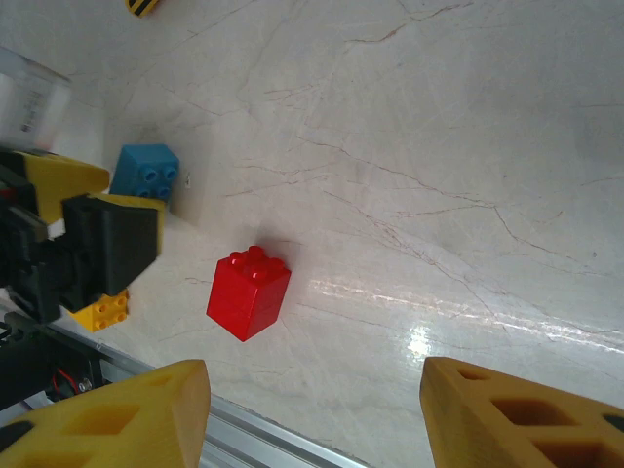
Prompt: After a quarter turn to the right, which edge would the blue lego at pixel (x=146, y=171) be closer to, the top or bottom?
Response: top

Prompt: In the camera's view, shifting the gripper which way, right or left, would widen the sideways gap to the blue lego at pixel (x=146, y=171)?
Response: right

